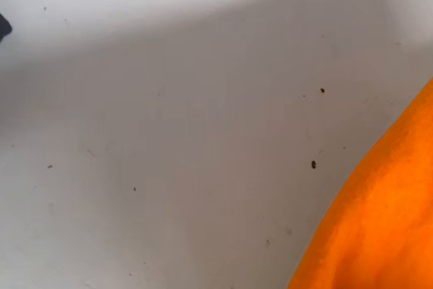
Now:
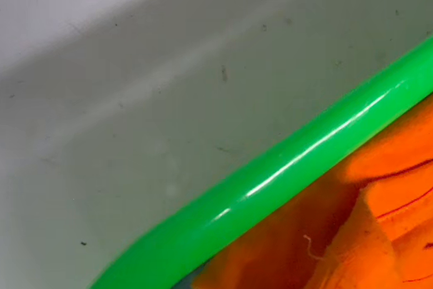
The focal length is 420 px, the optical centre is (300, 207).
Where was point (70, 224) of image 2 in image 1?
out of view
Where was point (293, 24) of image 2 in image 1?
[293, 233]
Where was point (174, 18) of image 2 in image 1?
[184, 255]
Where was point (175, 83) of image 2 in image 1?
out of view
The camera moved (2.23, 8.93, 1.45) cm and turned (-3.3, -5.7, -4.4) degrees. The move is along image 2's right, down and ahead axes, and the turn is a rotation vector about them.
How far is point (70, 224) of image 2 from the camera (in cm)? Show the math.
Match in image 1: out of view, so can't triangulate
Depth ~ 19.3 cm
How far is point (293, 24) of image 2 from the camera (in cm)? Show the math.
Match in image 1: (293, 233)
Lens distortion: small, but non-square pixels can throw off triangulation
Depth ~ 21.7 cm
